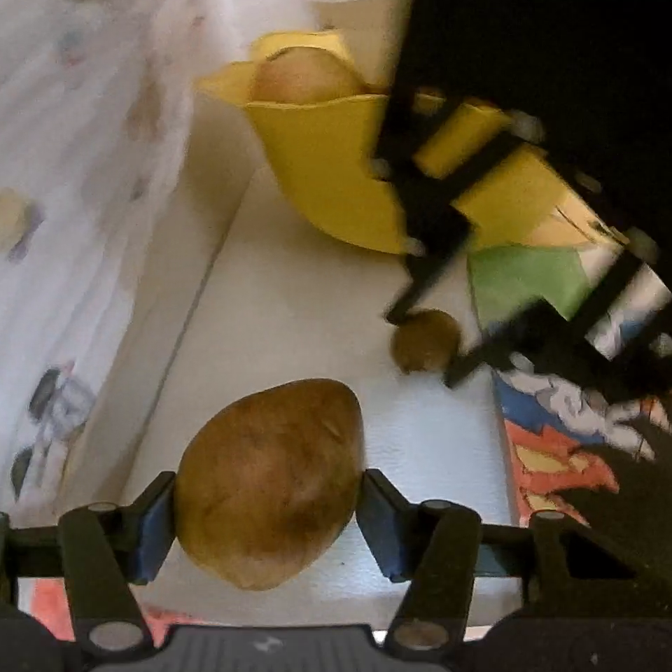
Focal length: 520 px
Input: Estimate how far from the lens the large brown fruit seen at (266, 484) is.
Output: Roughly 11.5 cm
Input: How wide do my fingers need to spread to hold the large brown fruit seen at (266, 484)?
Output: Roughly 4.5 cm
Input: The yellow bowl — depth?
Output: Roughly 19.7 cm
